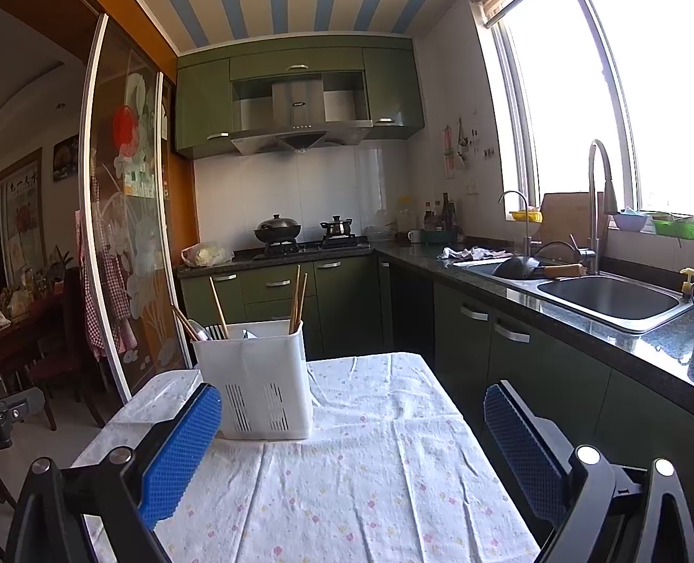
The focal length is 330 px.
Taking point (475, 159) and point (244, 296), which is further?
point (244, 296)

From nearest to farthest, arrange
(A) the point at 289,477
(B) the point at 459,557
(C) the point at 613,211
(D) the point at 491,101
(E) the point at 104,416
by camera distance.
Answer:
(B) the point at 459,557 < (A) the point at 289,477 < (C) the point at 613,211 < (D) the point at 491,101 < (E) the point at 104,416

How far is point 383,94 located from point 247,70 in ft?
3.238

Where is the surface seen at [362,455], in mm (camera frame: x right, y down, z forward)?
(20, 221, 372)

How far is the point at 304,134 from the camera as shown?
6.676ft

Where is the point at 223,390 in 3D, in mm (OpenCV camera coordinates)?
(-166, 144, 394)

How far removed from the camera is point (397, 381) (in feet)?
1.821

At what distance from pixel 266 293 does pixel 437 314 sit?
3.918ft

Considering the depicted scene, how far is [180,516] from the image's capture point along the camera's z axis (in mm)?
258

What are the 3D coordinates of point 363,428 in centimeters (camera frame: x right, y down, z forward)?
(2.3, 20.4, 41.8)

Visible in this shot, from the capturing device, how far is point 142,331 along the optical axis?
1392 millimetres

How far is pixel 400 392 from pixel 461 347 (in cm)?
55.6

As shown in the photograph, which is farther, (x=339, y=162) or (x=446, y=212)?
(x=339, y=162)

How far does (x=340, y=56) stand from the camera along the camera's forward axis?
1.945 meters

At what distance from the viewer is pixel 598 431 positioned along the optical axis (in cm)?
39.8

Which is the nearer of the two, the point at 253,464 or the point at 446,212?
the point at 253,464

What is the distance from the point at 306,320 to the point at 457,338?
1.250 meters

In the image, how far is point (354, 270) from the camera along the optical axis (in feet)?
6.793

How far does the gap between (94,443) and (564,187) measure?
1.842m

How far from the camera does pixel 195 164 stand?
2.314 meters

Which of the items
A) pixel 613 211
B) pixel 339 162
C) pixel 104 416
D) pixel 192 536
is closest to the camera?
pixel 192 536

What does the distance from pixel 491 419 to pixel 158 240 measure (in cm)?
202.4

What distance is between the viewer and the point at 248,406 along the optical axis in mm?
399
